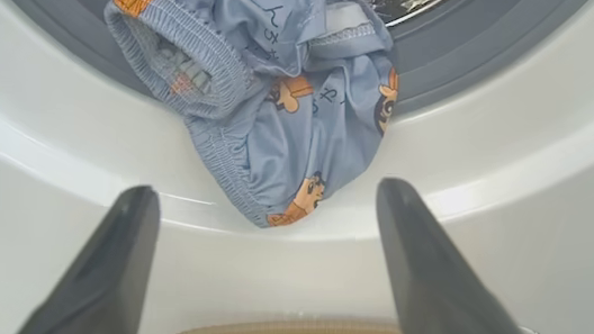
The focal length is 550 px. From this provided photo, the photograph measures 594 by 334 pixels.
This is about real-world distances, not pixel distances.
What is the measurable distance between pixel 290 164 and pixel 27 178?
0.16 metres

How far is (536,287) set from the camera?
404 mm

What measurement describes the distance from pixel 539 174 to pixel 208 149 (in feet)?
0.64

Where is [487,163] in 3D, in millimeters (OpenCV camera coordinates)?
(115, -2, 338)

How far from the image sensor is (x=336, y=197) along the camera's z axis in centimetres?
36.0

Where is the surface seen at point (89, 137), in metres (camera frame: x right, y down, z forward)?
(-0.124, -0.017, 0.324)

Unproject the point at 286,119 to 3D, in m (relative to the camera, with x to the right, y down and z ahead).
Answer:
(-0.006, -0.025, 0.301)

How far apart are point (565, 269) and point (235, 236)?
0.738ft

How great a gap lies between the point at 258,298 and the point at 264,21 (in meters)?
0.22

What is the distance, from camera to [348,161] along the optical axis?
0.31 meters

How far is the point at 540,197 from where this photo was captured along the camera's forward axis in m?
0.34

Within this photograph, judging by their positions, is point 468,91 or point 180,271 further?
point 180,271

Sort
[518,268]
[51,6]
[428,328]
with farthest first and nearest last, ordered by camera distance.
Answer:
1. [518,268]
2. [51,6]
3. [428,328]

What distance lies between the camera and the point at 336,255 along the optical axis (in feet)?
1.24

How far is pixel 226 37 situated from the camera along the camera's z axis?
0.27 meters

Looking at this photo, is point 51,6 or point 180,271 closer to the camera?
point 51,6

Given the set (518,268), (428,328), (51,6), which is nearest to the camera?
(428,328)

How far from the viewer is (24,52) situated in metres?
0.28

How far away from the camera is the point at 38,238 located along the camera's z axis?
366mm

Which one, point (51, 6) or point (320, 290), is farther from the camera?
point (320, 290)

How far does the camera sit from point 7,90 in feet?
0.98

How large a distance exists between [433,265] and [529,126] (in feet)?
0.87

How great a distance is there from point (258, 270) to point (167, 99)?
0.15 metres
